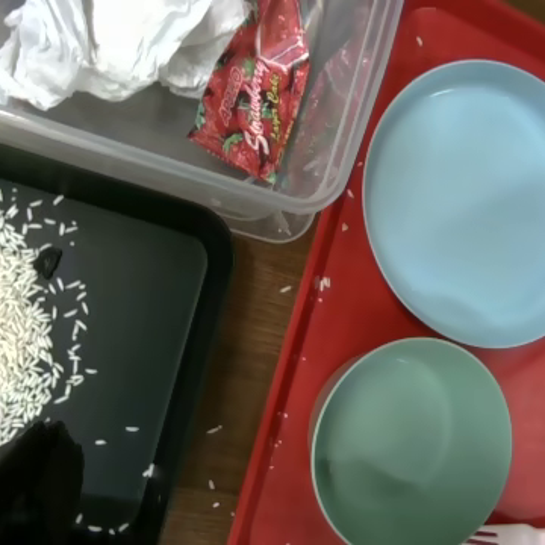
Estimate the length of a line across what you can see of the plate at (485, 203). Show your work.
Actual size ≈ 18.6 cm
Edge pixels: (485, 61), (485, 345)
Apparent size = 345 - 61 = 284 px
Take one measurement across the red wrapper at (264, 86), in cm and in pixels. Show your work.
Actual size ≈ 5.0 cm
Edge pixels: (216, 70), (301, 99)
Apparent size = √((301 - 216)² + (99 - 70)²) = 90 px
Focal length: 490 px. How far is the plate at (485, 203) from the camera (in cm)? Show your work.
Distance from the camera = focal length × actual size / apparent size = 490 × 18.6 / 284 = 32.1 cm
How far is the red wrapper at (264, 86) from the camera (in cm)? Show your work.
Distance from the camera = focal length × actual size / apparent size = 490 × 5.0 / 90 = 27.2 cm
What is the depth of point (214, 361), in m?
0.28
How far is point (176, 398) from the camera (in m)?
0.27
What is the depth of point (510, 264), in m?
0.34
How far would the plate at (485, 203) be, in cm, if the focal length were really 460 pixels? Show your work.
Distance from the camera = focal length × actual size / apparent size = 460 × 18.6 / 284 = 30.1 cm
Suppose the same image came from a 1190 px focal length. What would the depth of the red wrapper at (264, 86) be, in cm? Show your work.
Distance from the camera = focal length × actual size / apparent size = 1190 × 5.0 / 90 = 66.1 cm
